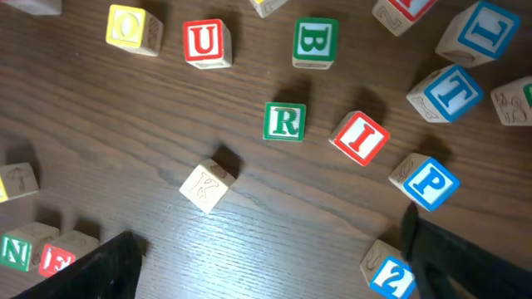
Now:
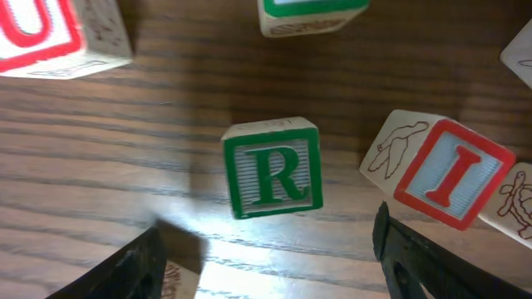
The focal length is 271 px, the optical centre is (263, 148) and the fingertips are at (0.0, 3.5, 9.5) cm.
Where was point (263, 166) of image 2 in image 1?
[280, 116]
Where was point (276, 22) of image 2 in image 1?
[297, 61]
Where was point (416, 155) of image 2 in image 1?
[346, 125]
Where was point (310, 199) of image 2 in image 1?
[297, 135]
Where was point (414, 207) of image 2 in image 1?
[342, 149]
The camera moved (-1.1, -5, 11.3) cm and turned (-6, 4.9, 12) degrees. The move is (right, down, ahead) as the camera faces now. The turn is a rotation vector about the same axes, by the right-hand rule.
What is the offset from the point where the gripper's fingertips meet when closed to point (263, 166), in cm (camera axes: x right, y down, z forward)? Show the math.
Match in image 1: (280, 116)
Lens distortion: small
Corrected for the turn = (280, 116) rotated by (6, -4.9, -12) degrees = (247, 87)
Disparity in y = 87 − 166 = -79 px
Pixels from centre = 87 − 148 = -61 px
Depth = (focal length × move down − pixels from centre × move ahead) ÷ disparity = (271 × (-5) − (-61) × 11.3) ÷ (-79) = (-1355 − (-689.3)) ÷ (-79) = -665.7 ÷ (-79) = 8.4 cm
Right of the camera = (x − centre x) × depth ÷ focal length = (263 − 263) × 8.4 ÷ 271 = 0.0 cm
Down from the camera = (y − centre y) × depth ÷ focal length = (166 − 148) × 8.4 ÷ 271 = 0.6 cm
Offset = (right, down, depth) − fingertips = (0.0, 0.6, 8.4) − (0.0, 3.5, 9.5) = (0.0, -2.9, -1.1) cm
Would closing now pinch that exact spot? no
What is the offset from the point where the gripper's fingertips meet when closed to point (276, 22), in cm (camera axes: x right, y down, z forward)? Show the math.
Match in image 1: (297, 61)
Lens distortion: small, but there's too little parallax to triangulate reliably
Depth ≈ 8.0 cm
Right of the camera = (x − centre x) × depth ÷ focal length = (276 − 263) × 8.0 ÷ 271 = 0.4 cm
Down from the camera = (y − centre y) × depth ÷ focal length = (22 − 148) × 8.0 ÷ 271 = -3.7 cm
Offset = (right, down, depth) − fingertips = (0.4, -3.7, 8.0) − (0.0, 3.5, 9.5) = (0.4, -7.2, -1.5) cm
Would closing now pinch that exact spot? no
